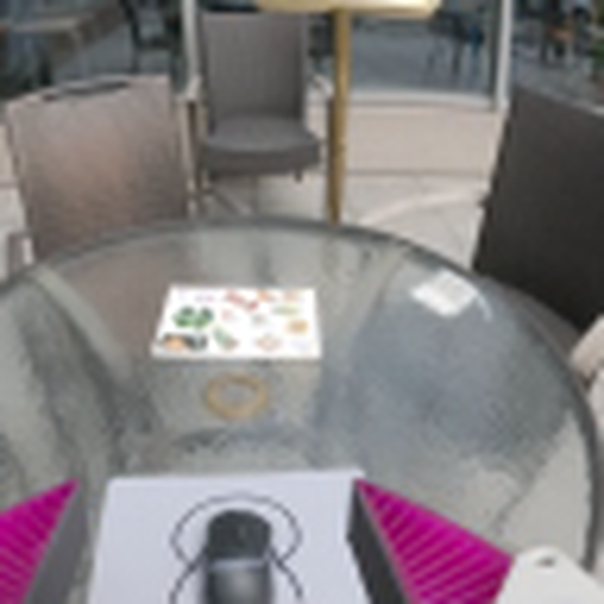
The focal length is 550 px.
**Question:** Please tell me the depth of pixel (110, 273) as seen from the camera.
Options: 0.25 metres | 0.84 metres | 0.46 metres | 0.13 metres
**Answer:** 0.84 metres

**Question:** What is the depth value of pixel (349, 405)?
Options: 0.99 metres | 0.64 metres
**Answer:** 0.64 metres

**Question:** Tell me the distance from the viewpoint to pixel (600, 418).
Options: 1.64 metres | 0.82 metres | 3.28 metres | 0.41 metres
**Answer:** 1.64 metres

